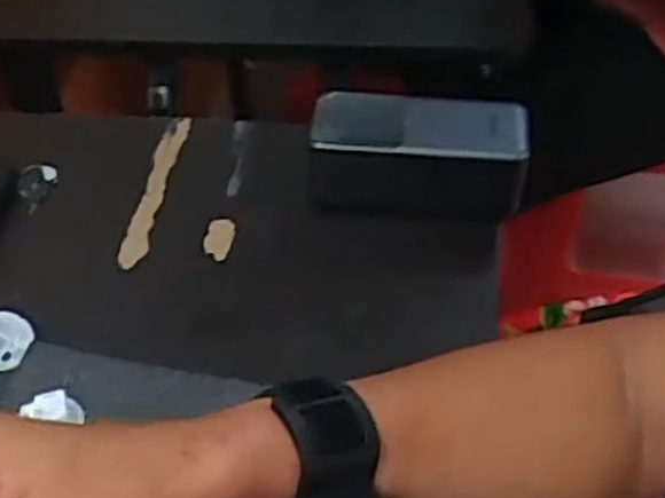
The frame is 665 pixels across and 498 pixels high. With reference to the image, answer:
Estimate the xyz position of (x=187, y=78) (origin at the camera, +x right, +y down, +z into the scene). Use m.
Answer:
(-0.134, -0.158, 0.816)

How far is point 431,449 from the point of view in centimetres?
35.0

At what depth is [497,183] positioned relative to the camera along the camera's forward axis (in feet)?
1.733

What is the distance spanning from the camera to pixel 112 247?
55.3cm

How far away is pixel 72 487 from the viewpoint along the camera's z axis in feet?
0.910

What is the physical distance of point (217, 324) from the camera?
1.617 ft

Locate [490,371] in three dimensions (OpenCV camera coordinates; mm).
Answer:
(70, 54, 390)

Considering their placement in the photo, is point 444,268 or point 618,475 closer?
point 618,475

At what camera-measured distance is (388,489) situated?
34.3 centimetres

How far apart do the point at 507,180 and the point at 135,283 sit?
0.751 ft

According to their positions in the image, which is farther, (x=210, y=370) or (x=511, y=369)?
(x=210, y=370)

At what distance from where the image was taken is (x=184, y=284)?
20.38 inches

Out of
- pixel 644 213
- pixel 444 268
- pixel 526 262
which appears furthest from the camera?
pixel 644 213

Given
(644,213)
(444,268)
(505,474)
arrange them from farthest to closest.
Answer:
1. (644,213)
2. (444,268)
3. (505,474)

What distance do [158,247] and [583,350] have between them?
26.4 centimetres

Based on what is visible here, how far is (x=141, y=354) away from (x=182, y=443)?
0.573ft

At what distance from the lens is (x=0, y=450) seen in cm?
27.8

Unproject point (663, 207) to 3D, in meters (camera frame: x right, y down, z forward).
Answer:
(0.602, -0.075, 1.598)

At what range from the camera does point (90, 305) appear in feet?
1.644

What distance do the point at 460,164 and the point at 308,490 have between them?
0.260 metres

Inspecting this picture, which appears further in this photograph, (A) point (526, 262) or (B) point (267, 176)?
(A) point (526, 262)

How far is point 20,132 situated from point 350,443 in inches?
14.94

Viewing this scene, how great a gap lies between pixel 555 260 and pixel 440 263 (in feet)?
2.435
